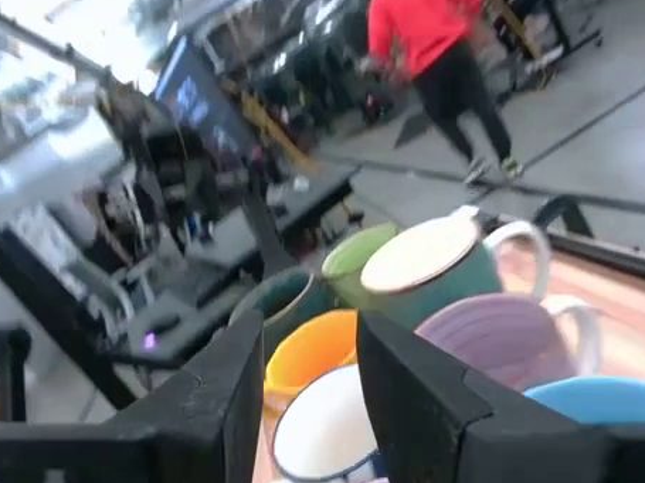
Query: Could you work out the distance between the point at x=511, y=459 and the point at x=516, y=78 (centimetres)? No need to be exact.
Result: ~499 cm
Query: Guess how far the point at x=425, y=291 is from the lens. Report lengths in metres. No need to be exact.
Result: That's 0.32 m.
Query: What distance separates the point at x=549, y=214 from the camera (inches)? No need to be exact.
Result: It's roughly 31 in from the lens.
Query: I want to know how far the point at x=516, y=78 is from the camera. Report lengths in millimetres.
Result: The camera is 4460 mm from the point at x=516, y=78.
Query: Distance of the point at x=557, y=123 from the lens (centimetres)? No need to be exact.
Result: Maybe 366 cm.
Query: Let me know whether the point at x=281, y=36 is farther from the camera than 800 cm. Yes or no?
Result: No
